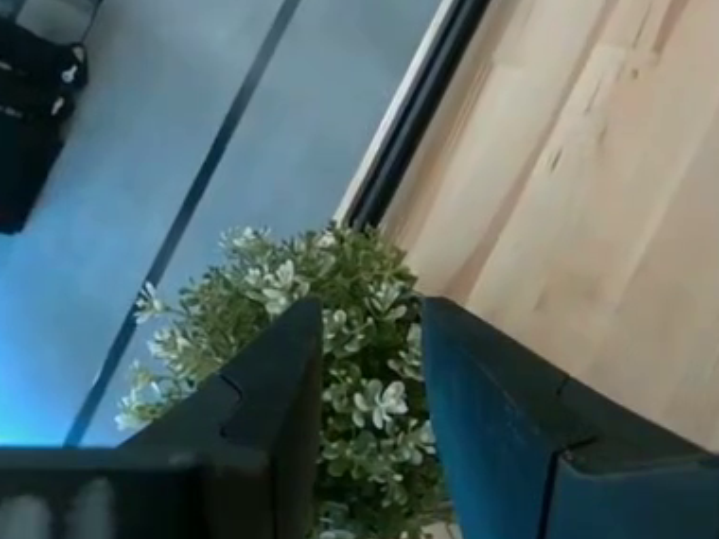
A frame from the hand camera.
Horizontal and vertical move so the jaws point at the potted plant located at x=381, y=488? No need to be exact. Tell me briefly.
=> That's 1cm to the right and 12cm down.
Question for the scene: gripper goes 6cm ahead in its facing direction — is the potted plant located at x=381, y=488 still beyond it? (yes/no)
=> Yes
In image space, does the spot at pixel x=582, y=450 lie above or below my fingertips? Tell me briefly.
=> The spot at pixel x=582, y=450 appears below the fingertips in the image.
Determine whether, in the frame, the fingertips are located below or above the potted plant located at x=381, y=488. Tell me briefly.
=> The fingertips appear above the potted plant located at x=381, y=488 in the frame.
